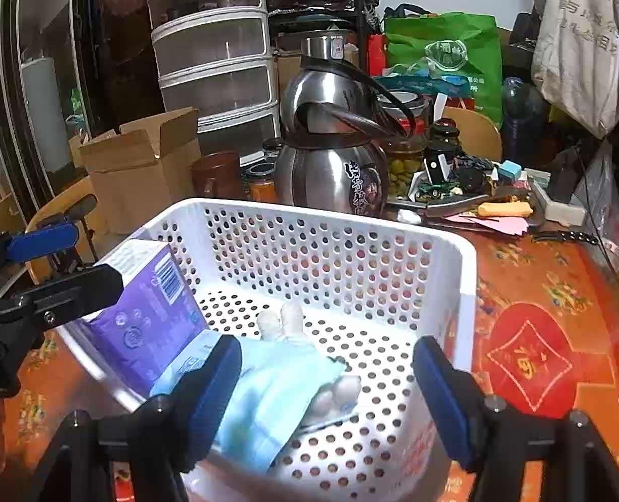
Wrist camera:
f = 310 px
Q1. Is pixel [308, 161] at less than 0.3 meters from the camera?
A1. no

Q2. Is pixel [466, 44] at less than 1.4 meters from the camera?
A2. yes

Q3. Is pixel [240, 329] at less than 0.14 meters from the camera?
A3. no

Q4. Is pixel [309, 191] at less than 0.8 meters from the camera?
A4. yes

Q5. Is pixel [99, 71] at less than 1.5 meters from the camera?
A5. yes

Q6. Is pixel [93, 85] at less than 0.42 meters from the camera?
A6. no

